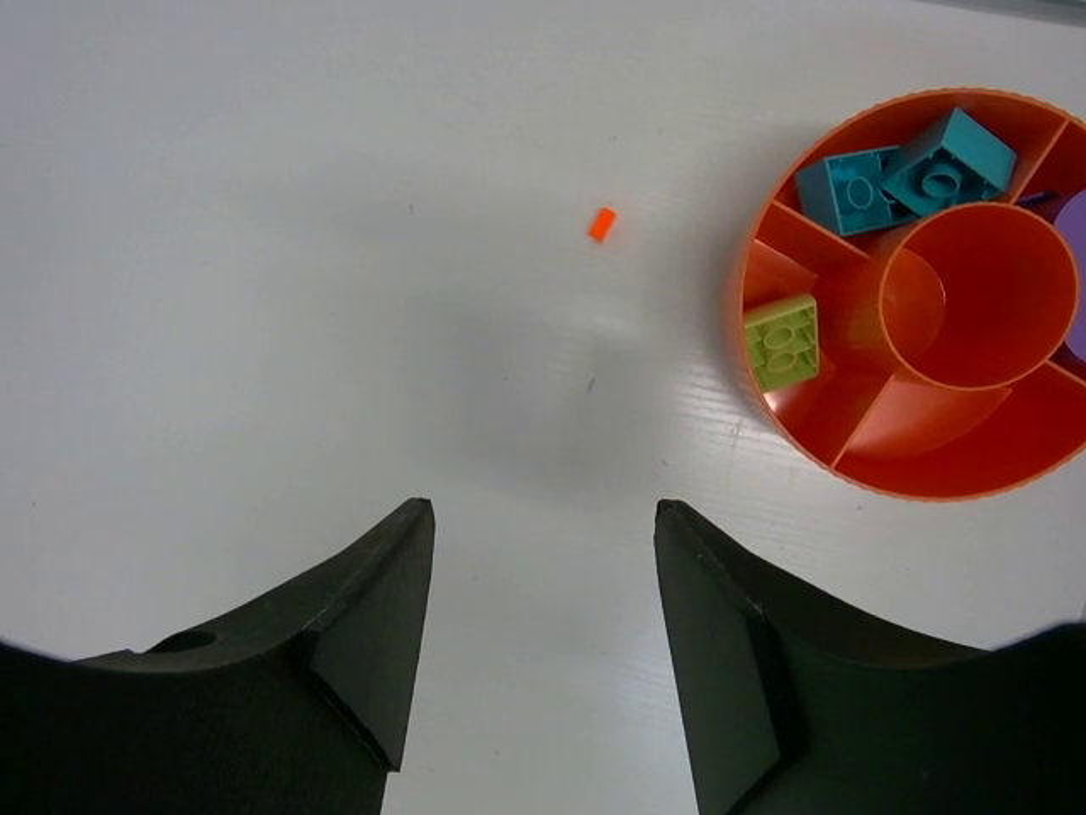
What distance is there between the yellow-green lego at <783, 330> and the blue lego at <956, 165>? Report lengths in mm. Answer in JSON.
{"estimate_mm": 87}
What's the actual width across the yellow-green lego at <783, 330>? Report lengths in mm. Answer in JSON.
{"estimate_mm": 28}
